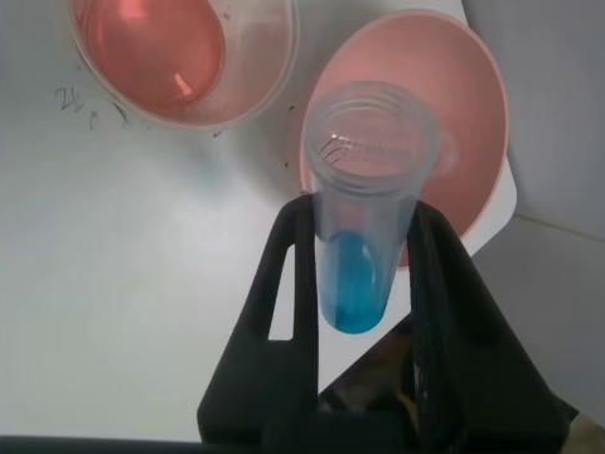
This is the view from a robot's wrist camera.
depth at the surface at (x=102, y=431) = 28.5 cm
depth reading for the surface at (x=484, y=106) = 26.5 cm
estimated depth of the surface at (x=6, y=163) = 22.2 cm
